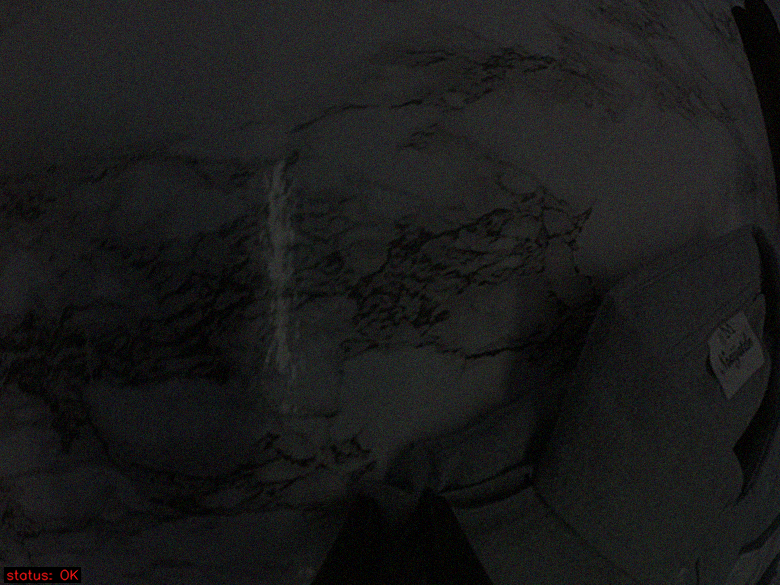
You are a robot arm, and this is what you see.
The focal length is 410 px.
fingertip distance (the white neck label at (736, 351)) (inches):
5
